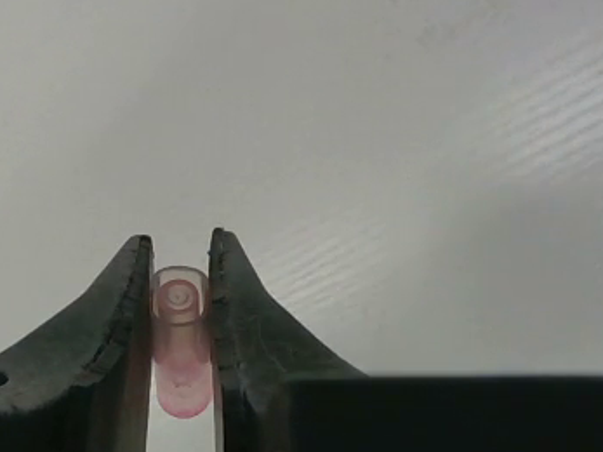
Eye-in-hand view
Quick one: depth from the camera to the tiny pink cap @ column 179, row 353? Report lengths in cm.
It's roughly 14.0cm from the lens.
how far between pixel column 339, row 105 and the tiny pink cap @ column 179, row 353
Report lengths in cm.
18.7cm or so.
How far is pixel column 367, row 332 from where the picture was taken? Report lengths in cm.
That's 30.5cm.
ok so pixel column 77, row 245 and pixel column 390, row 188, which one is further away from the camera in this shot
pixel column 77, row 245
